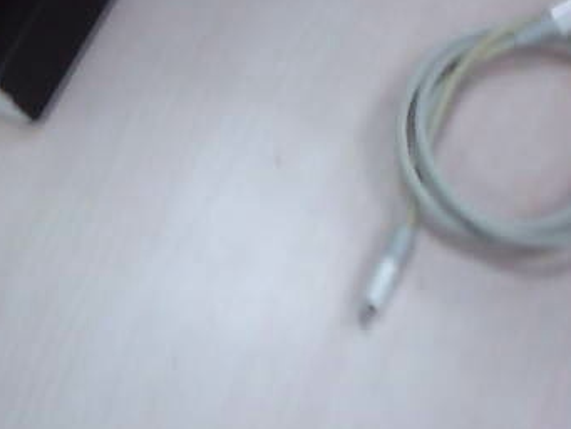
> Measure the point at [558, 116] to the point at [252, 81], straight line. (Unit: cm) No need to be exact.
10
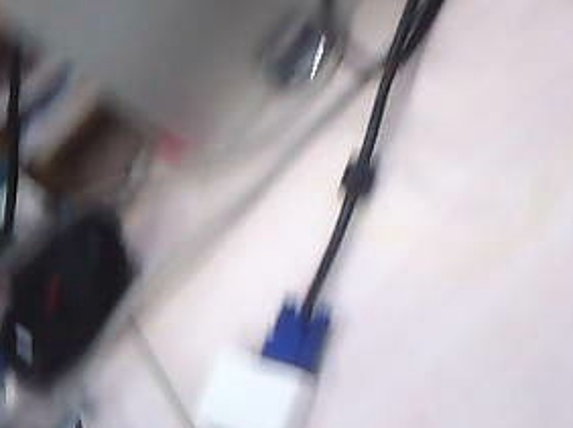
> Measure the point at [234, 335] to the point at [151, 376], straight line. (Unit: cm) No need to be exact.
6
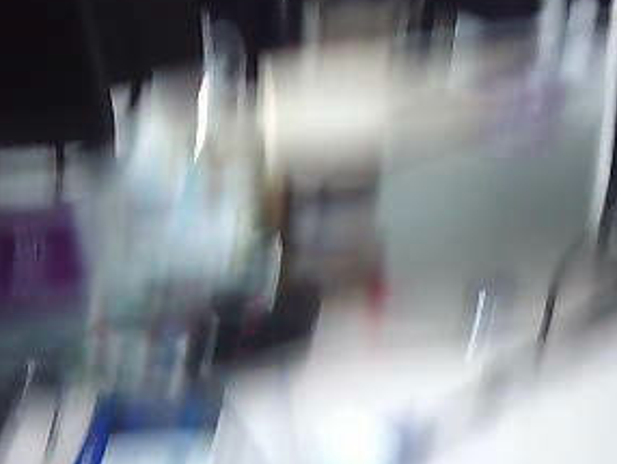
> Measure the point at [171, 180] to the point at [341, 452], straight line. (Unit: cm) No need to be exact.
31
